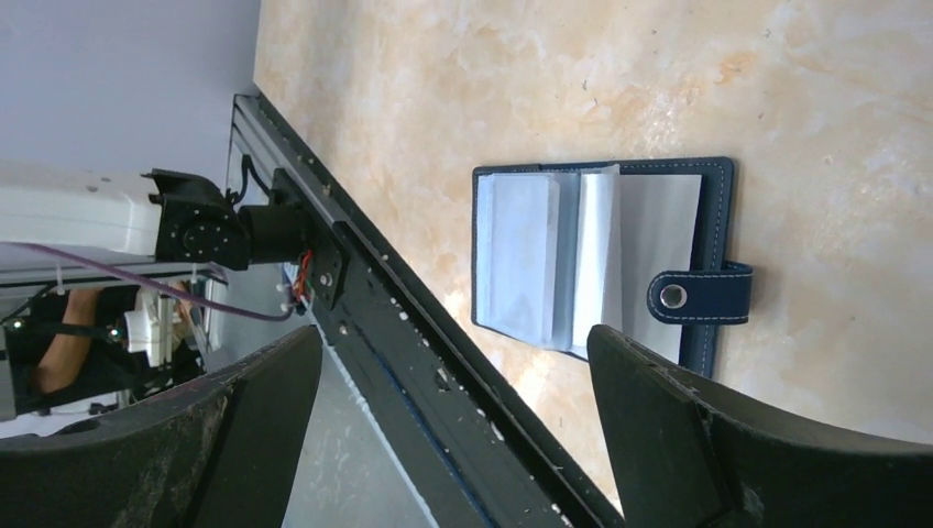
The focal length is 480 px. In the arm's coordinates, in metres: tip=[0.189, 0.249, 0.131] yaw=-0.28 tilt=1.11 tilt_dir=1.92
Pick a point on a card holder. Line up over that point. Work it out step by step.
Card holder: at (694, 297)
Where the gripper would land: (637, 302)
Offset right in the picture ≈ 0.034 m
Offset up in the picture ≈ 0.007 m
Picture right, in the arm's axes = (cos(yaw), sin(yaw)) = (cos(-0.28), sin(-0.28)) = (0.961, -0.276)
Picture up, in the arm's axes = (-sin(yaw), cos(yaw)) = (0.276, 0.961)
Move = offset right · picture right + offset up · picture up = 0.034 · (0.961, -0.276) + 0.007 · (0.276, 0.961) = (0.035, -0.003) m
Goal = tip + move = (0.189, 0.249) + (0.035, -0.003) = (0.224, 0.246) m
Length of the move = √(0.035² + (-0.003)²) = 0.035 m
Lined up to begin with (within 0.02 m)? 0.035 ≥ 0.02, so no
